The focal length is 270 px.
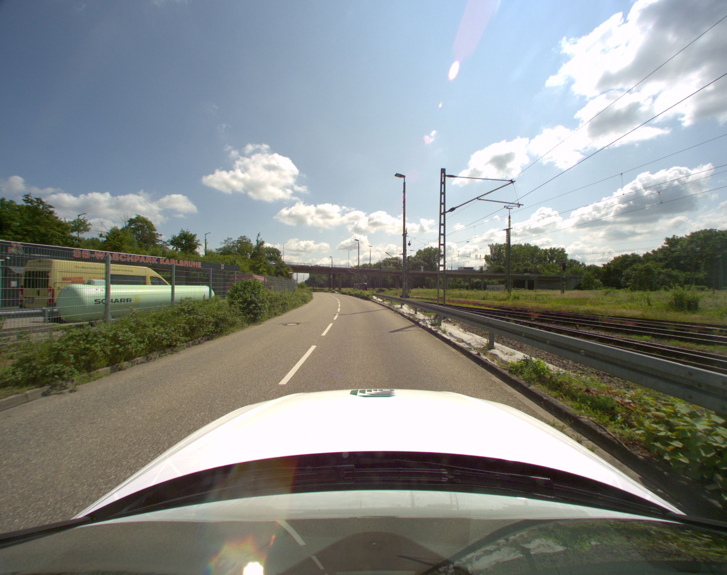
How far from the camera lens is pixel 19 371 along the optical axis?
4174mm

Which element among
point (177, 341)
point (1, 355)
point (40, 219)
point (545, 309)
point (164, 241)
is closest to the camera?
point (1, 355)

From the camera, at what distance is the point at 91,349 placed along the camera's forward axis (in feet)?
16.1

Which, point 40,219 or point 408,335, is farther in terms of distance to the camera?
point 40,219

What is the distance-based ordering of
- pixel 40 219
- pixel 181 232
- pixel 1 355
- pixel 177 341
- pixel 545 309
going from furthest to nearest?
1. pixel 181 232
2. pixel 40 219
3. pixel 545 309
4. pixel 177 341
5. pixel 1 355

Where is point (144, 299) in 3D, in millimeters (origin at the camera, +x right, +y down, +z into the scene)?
(-8557, 508, 10390)

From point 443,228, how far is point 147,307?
42.7ft

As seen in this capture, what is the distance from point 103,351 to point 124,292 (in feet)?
20.5

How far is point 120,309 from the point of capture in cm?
972

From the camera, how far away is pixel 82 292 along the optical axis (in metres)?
8.77

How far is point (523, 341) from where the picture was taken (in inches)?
187

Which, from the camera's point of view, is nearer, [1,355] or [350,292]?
[1,355]

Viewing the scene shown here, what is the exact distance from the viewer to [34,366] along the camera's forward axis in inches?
170

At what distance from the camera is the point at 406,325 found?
34.7 feet

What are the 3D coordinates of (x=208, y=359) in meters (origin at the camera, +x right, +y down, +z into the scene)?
(-3.46, 1.58, 5.90)

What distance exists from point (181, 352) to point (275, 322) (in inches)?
229

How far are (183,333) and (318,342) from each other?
11.9ft

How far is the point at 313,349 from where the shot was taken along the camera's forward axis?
21.9 feet

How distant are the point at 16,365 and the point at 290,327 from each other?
6900 millimetres

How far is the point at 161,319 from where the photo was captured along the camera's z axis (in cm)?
698

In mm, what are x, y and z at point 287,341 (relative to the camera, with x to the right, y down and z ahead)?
(-2331, 1578, 7854)

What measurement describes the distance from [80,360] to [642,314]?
77.6 feet

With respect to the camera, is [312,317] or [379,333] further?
[312,317]
